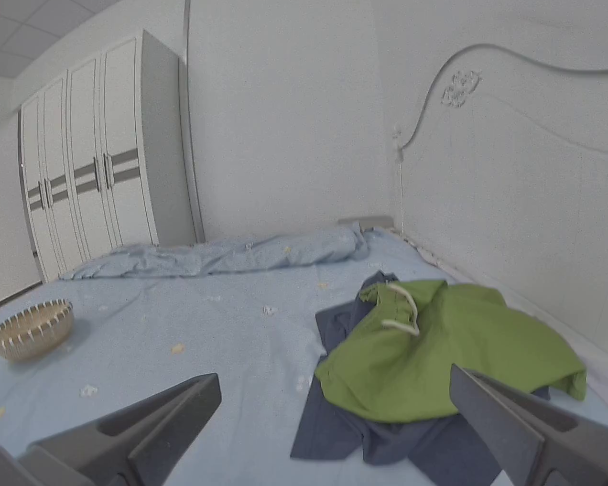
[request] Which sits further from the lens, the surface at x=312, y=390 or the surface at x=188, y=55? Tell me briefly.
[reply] The surface at x=188, y=55, by depth.
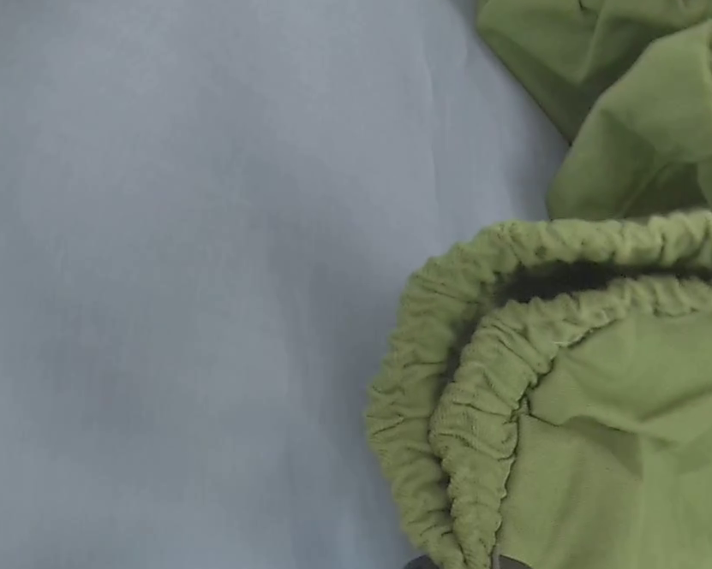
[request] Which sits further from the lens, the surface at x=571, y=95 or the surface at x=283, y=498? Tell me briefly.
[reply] The surface at x=571, y=95, by depth.
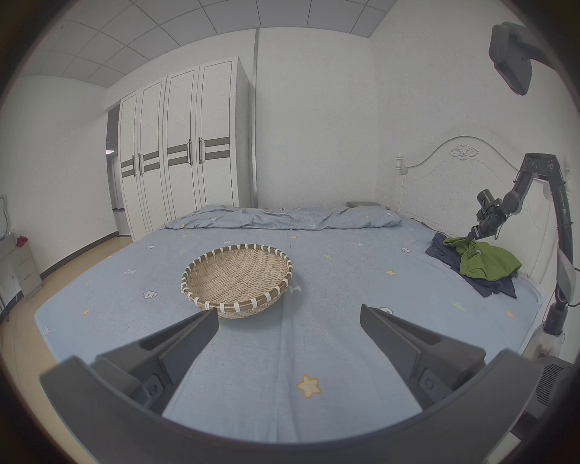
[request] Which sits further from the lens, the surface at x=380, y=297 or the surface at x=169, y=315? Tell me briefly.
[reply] The surface at x=380, y=297, by depth.
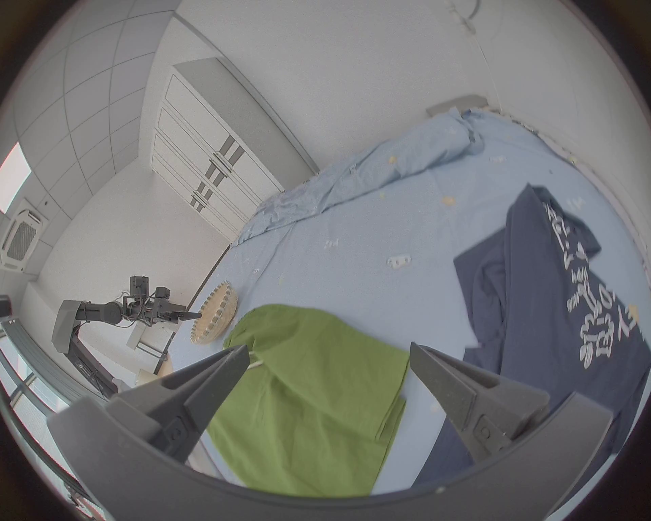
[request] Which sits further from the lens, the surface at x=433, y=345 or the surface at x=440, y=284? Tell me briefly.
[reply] The surface at x=440, y=284, by depth.
